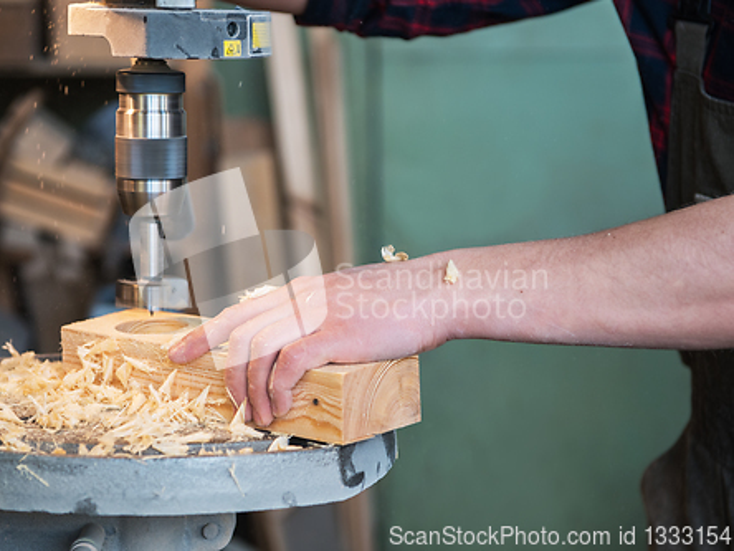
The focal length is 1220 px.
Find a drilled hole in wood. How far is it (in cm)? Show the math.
Position in the image: (152, 326)
Edges: (116, 328), (189, 325)
Size in pixels = sqrt((189 - 116)^2 + (328 - 325)^2) = 73 px
Physical size ≈ 5.3 cm
Distance from the camera = focal length * physical size / size in pixels = 1220 * 5.3 / 73 = 88.6 cm
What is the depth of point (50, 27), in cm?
118.9
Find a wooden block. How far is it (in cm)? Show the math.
Position in the image: (314, 392)
Edges: (63, 330), (420, 416)
Size in pixels = sqrt((420 - 63)^2 + (416 - 330)^2) = 367 px
Physical size ≈ 23.6 cm
Distance from the camera = focal length * physical size / size in pixels = 1220 * 23.6 / 367 = 78.5 cm
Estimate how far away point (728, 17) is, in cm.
92.3
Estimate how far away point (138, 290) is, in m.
0.85
